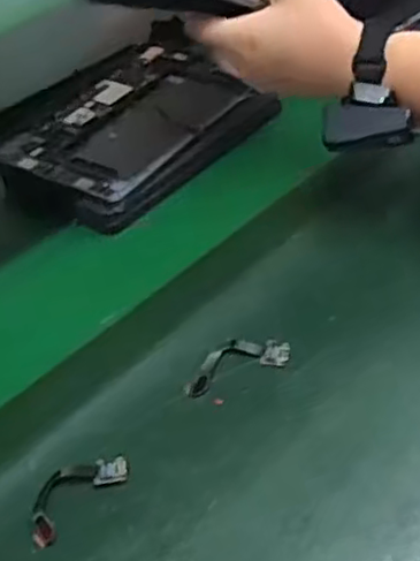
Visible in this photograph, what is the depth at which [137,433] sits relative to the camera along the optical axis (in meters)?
0.513

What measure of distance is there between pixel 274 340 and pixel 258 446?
0.081m

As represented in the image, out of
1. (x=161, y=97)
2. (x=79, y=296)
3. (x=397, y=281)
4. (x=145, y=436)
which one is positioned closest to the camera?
(x=145, y=436)

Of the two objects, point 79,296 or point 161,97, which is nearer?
point 79,296

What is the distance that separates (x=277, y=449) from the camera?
500 millimetres

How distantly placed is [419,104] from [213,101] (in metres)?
0.243

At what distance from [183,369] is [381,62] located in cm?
28.6

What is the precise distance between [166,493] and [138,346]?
0.395 feet

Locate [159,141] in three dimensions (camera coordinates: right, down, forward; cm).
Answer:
(-4.6, -13.1, 72.6)

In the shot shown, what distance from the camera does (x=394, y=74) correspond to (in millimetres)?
584

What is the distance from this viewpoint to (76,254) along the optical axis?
67.3 centimetres

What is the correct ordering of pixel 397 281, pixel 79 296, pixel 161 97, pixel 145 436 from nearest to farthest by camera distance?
pixel 145 436, pixel 397 281, pixel 79 296, pixel 161 97

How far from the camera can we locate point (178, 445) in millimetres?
512

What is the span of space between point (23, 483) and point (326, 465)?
193 mm

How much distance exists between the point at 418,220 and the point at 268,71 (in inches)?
6.86

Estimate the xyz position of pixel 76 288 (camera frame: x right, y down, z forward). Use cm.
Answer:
(-11.4, 0.8, 67.0)

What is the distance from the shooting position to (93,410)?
523 mm

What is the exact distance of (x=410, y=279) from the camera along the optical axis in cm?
58.0

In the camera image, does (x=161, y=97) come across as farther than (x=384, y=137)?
Yes

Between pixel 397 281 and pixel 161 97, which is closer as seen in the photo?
pixel 397 281

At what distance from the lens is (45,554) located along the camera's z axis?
45.0cm

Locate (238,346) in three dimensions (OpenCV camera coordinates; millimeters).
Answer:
(21, 48, 544)

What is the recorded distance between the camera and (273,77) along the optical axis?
2.020 ft
